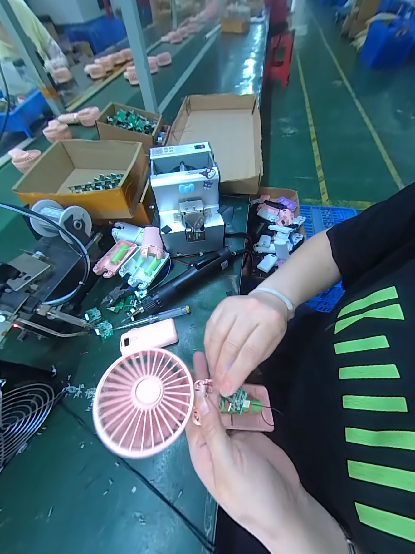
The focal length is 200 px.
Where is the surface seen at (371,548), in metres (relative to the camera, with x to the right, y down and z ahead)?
(0.123, 0.204, 0.152)

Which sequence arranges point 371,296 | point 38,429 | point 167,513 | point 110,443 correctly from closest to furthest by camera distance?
point 110,443
point 371,296
point 167,513
point 38,429

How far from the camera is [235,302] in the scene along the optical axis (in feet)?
0.728

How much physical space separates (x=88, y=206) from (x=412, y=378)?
0.500m

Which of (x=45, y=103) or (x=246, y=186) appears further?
(x=45, y=103)

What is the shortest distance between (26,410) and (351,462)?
37.0 cm

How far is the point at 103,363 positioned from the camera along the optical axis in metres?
0.336

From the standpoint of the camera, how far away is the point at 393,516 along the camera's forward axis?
0.142 m

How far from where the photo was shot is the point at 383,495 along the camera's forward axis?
0.151 m

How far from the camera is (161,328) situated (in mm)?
355

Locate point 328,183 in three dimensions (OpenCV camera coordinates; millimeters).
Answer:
(1051, -810, 1757)

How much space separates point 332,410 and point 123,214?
44.6 cm

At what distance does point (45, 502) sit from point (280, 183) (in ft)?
6.545

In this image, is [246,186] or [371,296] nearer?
[371,296]

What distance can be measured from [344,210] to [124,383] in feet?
3.706

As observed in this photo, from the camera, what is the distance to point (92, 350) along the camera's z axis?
346mm

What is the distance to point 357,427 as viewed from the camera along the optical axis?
0.603 feet

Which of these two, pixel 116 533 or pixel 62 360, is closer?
pixel 116 533

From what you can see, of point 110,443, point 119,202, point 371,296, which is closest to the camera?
point 110,443

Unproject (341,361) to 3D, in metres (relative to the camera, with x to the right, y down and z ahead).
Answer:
(0.144, 0.091, 0.217)

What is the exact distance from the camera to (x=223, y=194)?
53.4cm

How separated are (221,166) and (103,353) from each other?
0.976 metres

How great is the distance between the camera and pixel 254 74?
107.3cm
